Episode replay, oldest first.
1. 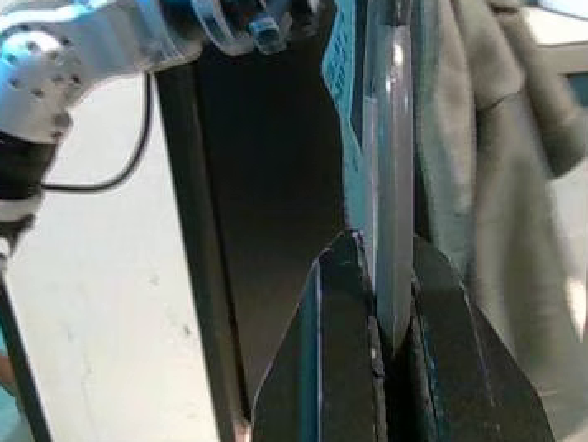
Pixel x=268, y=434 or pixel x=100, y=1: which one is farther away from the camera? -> pixel x=100, y=1
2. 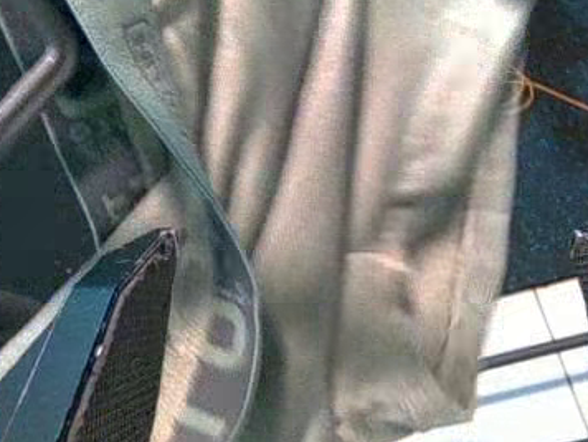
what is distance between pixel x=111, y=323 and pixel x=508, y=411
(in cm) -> 76.2 cm
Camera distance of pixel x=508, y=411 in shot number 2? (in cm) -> 77.1 cm
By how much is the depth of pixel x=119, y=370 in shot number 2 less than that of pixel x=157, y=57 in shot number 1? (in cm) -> 26.4 cm
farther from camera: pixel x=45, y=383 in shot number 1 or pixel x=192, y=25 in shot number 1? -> pixel x=45, y=383 in shot number 1
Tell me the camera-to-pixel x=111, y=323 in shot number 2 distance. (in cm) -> 8.5 cm
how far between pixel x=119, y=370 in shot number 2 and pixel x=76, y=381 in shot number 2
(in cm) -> 0.8 cm
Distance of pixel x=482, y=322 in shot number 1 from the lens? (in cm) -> 7.8 cm
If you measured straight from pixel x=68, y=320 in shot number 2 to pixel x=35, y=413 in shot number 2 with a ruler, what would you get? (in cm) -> 1.6 cm
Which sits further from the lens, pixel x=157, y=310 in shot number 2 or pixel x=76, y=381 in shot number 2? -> pixel x=157, y=310 in shot number 2
